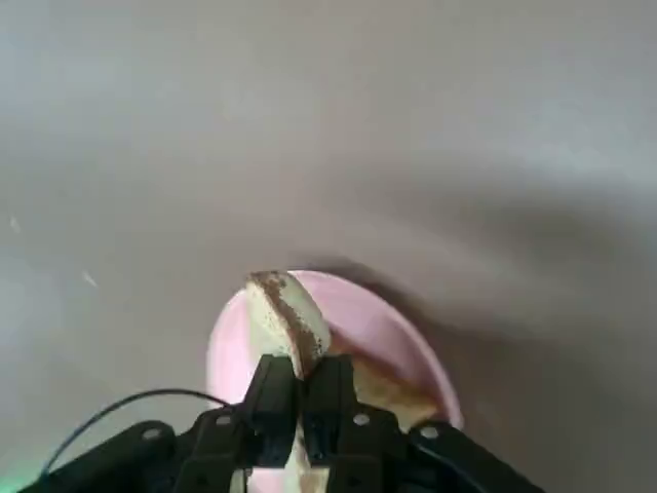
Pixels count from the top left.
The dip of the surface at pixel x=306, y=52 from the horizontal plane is 0°.
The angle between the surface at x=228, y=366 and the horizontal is 42°.
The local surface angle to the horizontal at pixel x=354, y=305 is 34°.
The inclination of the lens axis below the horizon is 59°.
